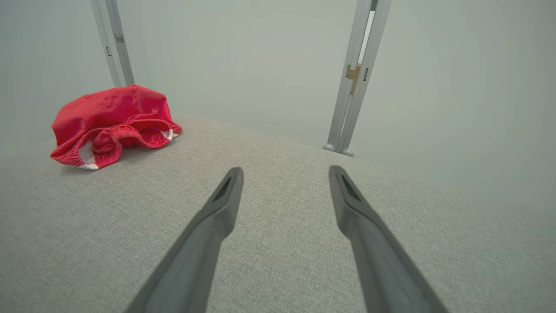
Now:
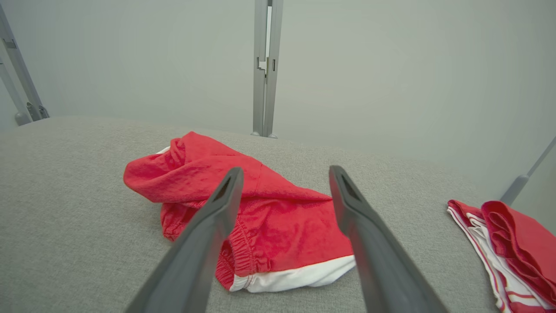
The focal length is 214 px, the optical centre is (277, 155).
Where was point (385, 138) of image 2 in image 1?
[493, 175]
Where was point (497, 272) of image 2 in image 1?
out of view
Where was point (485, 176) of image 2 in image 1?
out of view
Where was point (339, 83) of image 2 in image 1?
[445, 101]
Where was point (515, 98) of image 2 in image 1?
out of view
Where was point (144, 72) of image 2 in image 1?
[228, 73]
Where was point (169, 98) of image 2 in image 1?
[247, 100]
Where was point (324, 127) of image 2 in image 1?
[414, 150]
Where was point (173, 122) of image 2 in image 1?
[247, 124]
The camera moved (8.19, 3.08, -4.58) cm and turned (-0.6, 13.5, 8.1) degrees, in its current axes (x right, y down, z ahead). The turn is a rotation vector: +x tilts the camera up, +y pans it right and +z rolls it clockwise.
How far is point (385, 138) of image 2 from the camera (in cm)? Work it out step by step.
Match in image 1: (493, 175)
Lens distortion: too large to triangulate
Depth by eye ≈ 76.4 cm
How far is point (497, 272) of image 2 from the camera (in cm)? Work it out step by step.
Match in image 1: out of view, so can't triangulate
Depth by eye ≈ 24.0 cm
